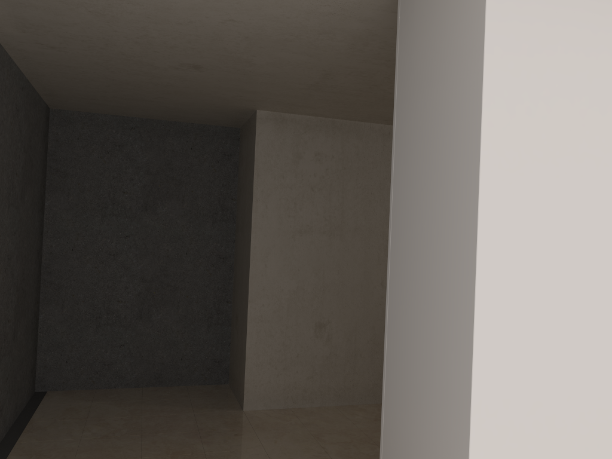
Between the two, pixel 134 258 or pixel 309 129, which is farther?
pixel 134 258

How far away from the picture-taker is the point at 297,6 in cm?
242

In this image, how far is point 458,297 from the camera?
1.66m

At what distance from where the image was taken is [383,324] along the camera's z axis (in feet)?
15.6

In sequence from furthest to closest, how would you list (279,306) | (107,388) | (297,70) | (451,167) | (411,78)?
(107,388) > (279,306) > (297,70) > (411,78) > (451,167)

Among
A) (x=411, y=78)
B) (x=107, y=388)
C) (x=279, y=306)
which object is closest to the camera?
(x=411, y=78)

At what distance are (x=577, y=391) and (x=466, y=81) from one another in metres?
1.04

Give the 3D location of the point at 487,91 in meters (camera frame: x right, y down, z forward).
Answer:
(0.55, -0.42, 1.59)

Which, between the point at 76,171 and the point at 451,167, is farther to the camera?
the point at 76,171

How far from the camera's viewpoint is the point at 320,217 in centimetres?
458

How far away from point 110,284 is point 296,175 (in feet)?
6.48

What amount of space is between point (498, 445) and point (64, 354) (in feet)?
13.7

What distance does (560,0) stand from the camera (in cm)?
167

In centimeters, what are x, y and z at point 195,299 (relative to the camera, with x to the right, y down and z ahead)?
(-105, 67, 505)

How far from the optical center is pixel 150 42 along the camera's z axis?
2.97 meters

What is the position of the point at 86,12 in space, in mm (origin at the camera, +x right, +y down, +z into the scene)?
(-1069, -1061, 2588)

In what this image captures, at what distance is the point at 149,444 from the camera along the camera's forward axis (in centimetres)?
360

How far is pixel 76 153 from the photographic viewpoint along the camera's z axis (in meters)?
4.75

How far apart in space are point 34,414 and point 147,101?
8.52ft

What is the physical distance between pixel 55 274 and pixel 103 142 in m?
1.25

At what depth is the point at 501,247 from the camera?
1.60 meters

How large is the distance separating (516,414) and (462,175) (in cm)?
75

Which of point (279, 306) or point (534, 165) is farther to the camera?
point (279, 306)
